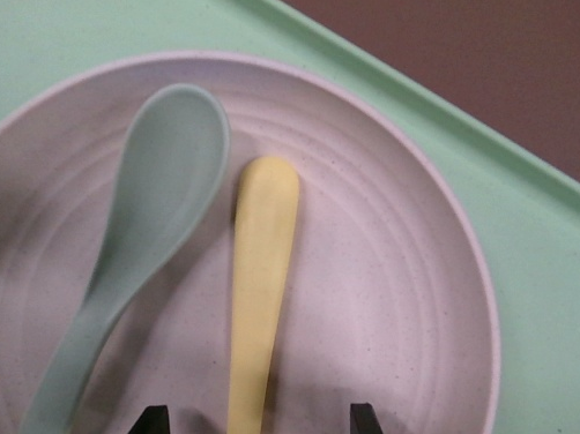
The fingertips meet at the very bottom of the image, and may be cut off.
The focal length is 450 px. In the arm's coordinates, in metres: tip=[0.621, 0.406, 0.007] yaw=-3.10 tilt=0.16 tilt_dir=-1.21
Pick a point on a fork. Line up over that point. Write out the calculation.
Fork: pixel (255, 338)
Going straight down, the gripper lands at: (261, 432)
Offset right in the picture ≈ -0.001 m
Offset up in the picture ≈ 0.035 m
Picture right, in the arm's axes = (cos(yaw), sin(yaw)) = (cos(-3.10), sin(-3.10)) = (-0.999, -0.042)
Picture up, in the arm's axes = (-sin(yaw), cos(yaw)) = (0.042, -0.999)
Move = offset right × picture right + offset up × picture up = -0.001 × (-0.999, -0.042) + 0.035 × (0.042, -0.999) = (0.002, -0.035) m
New position = tip + move = (0.621, 0.406) + (0.002, -0.035) = (0.623, 0.371) m
Length of the move = √(0.002² + (-0.035)²) = 0.035 m
Lined up before moving (within 0.02 m)? 0.035 ≥ 0.02, so no
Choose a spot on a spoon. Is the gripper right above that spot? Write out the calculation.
Spoon: pixel (132, 256)
Going straight down, the gripper lands at: (261, 432)
Offset right in the picture ≈ -0.042 m
Offset up in the picture ≈ 0.065 m
Picture right, in the arm's axes = (cos(yaw), sin(yaw)) = (cos(-3.10), sin(-3.10)) = (-0.999, -0.042)
Picture up, in the arm's axes = (-sin(yaw), cos(yaw)) = (0.042, -0.999)
Move = offset right × picture right + offset up × picture up = -0.042 × (-0.999, -0.042) + 0.065 × (0.042, -0.999) = (0.045, -0.063) m
New position = tip + move = (0.621, 0.406) + (0.045, -0.063) = (0.666, 0.343) m
Length of the move = √(0.045² + (-0.063)²) = 0.077 m
Lined up (within 0.02 m)? 0.077 ≥ 0.02, so no
